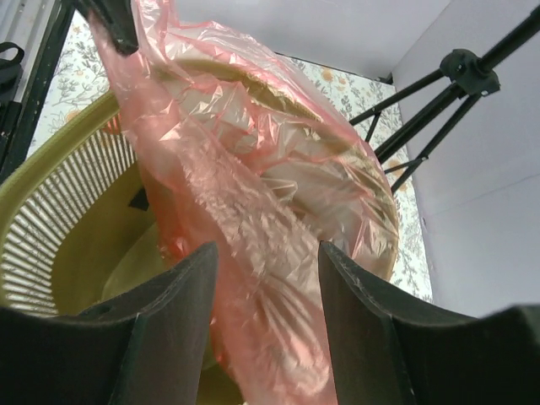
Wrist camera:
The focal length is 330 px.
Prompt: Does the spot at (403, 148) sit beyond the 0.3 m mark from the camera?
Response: yes

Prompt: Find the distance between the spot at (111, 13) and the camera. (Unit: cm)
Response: Around 17.2 cm.

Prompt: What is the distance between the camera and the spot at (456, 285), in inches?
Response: Roughly 23.4 in.

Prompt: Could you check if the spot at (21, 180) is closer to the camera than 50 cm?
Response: yes

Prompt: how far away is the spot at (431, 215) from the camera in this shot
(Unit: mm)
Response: I'd estimate 664 mm.

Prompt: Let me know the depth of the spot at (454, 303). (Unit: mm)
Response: It's roughly 593 mm from the lens.

